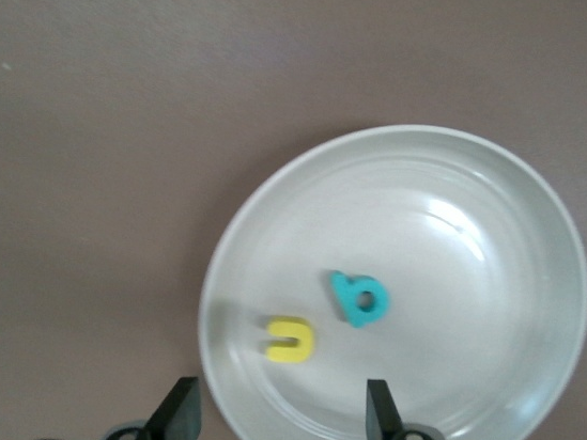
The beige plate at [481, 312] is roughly 0.197 m across.
